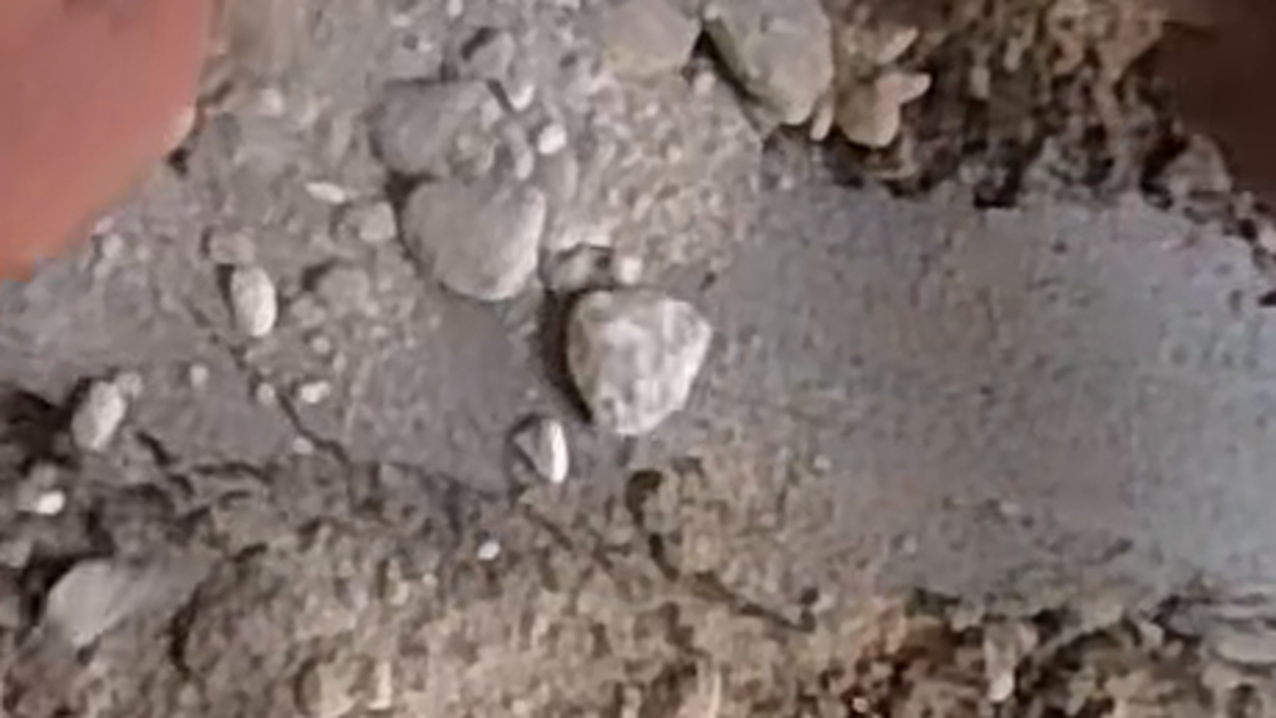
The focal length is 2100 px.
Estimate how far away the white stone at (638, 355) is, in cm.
44.7
